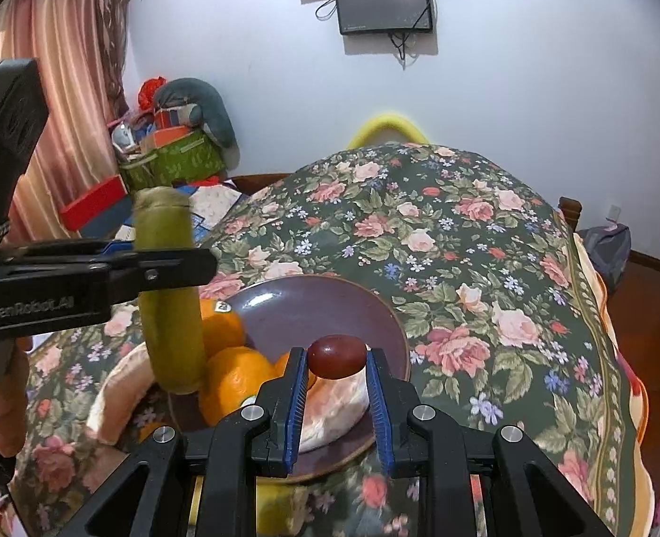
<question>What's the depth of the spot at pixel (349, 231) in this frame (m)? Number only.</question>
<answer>0.391</answer>
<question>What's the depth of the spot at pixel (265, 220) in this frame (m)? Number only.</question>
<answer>0.486</answer>
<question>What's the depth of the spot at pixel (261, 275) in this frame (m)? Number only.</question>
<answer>0.335</answer>
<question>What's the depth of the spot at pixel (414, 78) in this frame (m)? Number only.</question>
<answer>1.054</answer>
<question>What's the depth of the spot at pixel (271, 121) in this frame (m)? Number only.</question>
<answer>1.417</answer>
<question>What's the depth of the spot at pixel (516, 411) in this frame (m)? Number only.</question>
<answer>0.166</answer>
